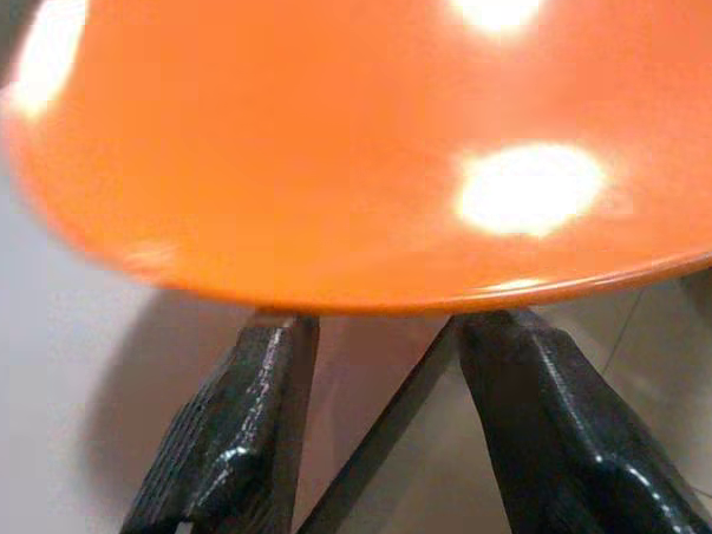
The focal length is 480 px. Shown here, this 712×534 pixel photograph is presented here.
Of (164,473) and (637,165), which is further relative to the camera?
(637,165)

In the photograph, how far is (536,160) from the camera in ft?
0.31

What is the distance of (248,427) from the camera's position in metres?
0.06

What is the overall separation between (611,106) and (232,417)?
9.7 cm

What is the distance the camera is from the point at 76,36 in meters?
0.16

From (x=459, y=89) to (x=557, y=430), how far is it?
8.2cm

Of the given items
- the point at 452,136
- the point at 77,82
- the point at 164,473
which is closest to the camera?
the point at 164,473

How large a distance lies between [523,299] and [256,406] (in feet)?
0.15

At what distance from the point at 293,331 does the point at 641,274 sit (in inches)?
2.25

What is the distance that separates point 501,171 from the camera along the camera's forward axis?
0.10m

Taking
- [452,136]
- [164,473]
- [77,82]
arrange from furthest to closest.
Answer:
[77,82] > [452,136] > [164,473]

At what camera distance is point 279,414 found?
6.5cm

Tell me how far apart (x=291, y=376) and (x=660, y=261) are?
0.06m

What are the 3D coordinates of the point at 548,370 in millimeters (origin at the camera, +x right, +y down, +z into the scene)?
(27, 15, 68)

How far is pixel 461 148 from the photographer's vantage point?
0.337ft

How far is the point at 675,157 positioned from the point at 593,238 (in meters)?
0.03

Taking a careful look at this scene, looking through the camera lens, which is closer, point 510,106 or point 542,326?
point 542,326

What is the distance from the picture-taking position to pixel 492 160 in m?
0.10

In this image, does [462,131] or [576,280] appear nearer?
[576,280]

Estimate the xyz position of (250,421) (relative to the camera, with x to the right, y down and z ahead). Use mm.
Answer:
(-14, 20, 62)

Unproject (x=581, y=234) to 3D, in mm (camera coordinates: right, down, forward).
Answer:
(38, -6, 82)

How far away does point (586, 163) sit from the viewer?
3.67 inches

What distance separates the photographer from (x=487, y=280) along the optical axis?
79 millimetres
